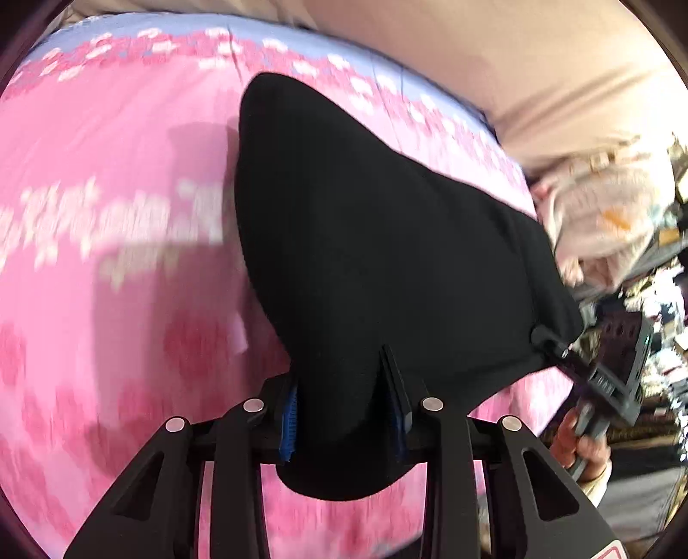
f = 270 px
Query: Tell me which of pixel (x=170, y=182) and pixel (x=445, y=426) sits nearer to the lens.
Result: Pixel (x=445, y=426)
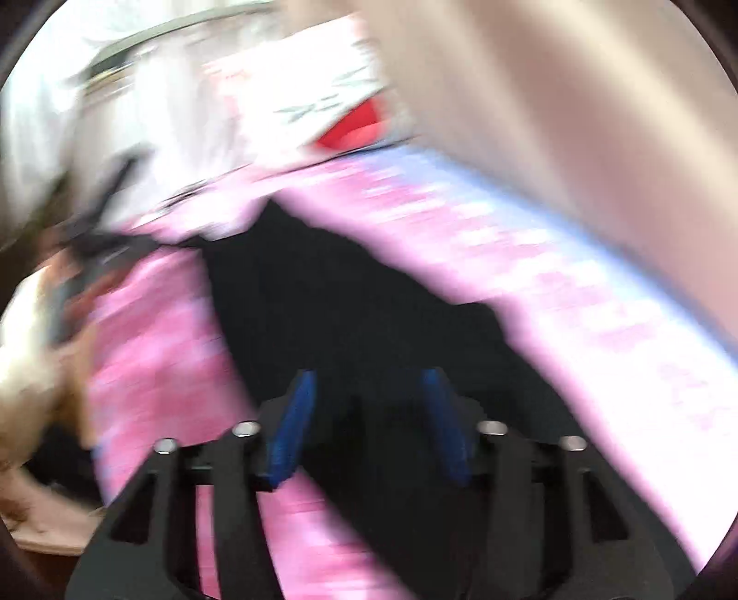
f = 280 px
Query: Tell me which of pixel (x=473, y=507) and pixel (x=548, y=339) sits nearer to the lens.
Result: Pixel (x=473, y=507)
